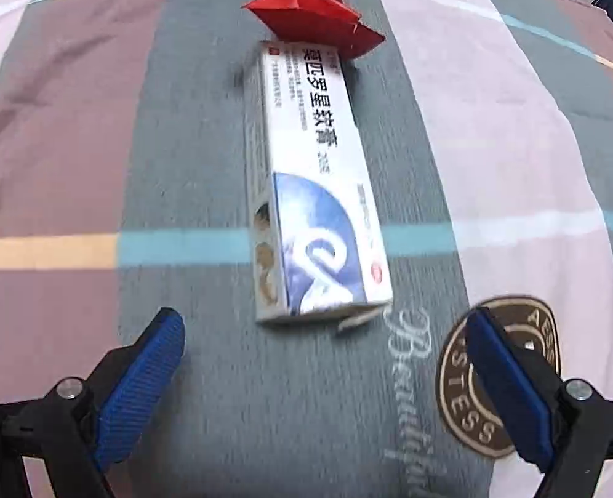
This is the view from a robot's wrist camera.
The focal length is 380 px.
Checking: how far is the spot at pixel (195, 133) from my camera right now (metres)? 0.17 m, roughly.
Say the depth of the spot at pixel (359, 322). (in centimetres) Looks like 15 cm.
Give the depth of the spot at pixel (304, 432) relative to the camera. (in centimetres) It's roughly 14 cm from the lens.
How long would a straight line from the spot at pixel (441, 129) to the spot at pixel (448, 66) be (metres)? roughly 0.06 m
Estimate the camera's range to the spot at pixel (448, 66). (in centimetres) 22 cm from the camera.
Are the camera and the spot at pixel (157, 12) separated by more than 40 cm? No.
